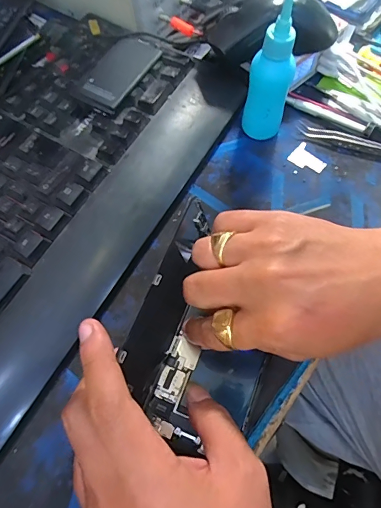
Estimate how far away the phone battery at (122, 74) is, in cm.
35.6
